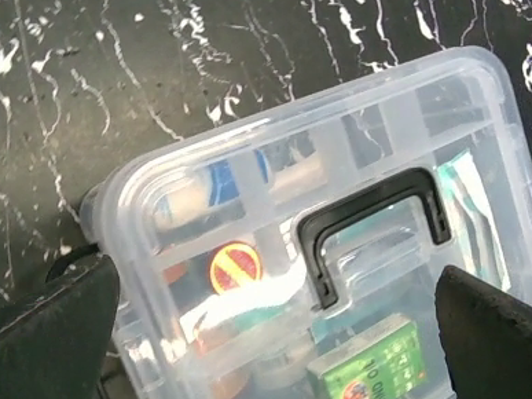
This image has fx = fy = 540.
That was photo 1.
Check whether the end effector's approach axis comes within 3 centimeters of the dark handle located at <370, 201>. no
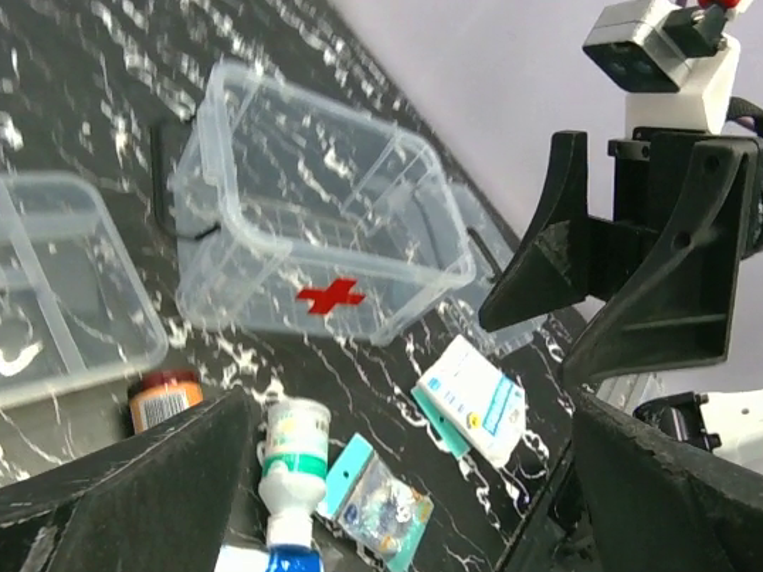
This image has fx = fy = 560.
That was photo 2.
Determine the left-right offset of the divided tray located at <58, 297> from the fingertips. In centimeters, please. 23.9 centimeters to the left
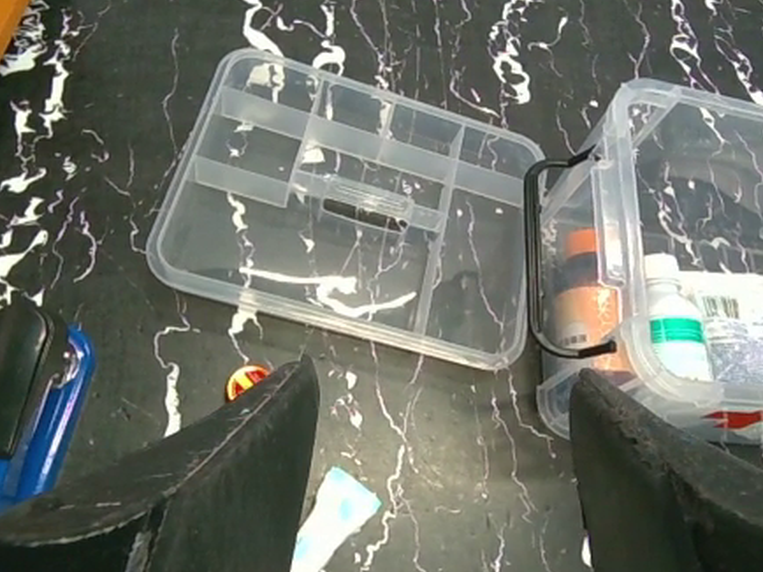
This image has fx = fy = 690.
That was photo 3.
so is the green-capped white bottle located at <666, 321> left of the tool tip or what no
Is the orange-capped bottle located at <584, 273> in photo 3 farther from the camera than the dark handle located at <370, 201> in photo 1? yes
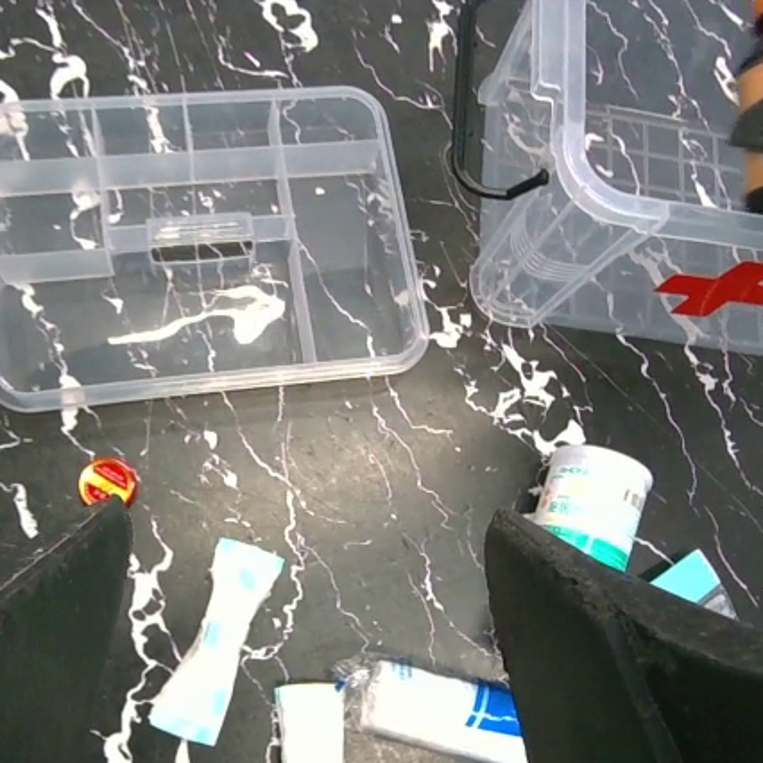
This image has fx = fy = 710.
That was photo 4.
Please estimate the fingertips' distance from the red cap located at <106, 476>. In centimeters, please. 19.4 centimeters
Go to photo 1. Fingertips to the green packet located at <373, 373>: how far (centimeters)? 12.1 centimeters
